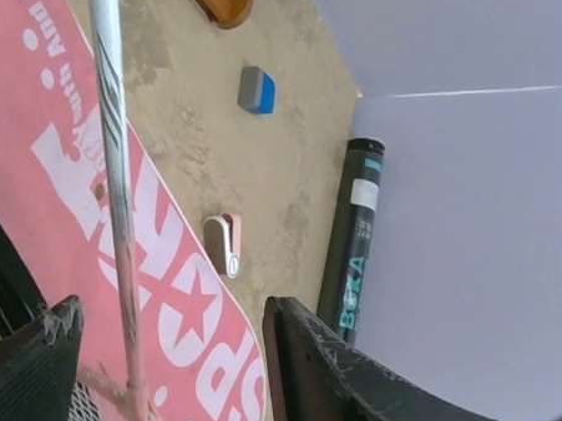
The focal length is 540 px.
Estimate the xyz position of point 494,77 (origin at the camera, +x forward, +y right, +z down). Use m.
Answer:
(0.896, 0.333, -0.210)

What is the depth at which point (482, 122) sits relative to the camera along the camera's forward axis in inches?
36.34

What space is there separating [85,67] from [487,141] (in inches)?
28.68

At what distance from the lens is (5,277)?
0.961 feet

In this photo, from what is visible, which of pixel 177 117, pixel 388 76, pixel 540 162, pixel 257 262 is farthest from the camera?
pixel 388 76

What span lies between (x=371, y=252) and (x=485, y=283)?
0.576 ft

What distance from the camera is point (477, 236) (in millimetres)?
859

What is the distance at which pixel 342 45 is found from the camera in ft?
2.849

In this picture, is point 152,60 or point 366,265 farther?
point 366,265

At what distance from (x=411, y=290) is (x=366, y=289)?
0.228 feet

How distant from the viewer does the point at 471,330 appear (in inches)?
31.92

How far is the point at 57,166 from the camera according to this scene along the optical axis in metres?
0.317

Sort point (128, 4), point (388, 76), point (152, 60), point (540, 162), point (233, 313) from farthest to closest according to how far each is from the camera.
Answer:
1. point (388, 76)
2. point (540, 162)
3. point (233, 313)
4. point (152, 60)
5. point (128, 4)

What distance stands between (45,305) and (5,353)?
24.4 cm

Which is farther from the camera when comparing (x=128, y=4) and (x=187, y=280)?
(x=187, y=280)

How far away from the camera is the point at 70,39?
32.8cm

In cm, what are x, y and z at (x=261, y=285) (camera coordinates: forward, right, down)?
(66.5, -2.7, 9.3)

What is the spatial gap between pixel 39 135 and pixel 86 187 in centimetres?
5.5

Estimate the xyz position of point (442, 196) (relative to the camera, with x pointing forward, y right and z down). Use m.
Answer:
(0.901, 0.257, -0.023)

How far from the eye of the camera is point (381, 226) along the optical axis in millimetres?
919

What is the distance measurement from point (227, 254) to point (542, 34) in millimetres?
558

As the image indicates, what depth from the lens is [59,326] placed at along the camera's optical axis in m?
0.115
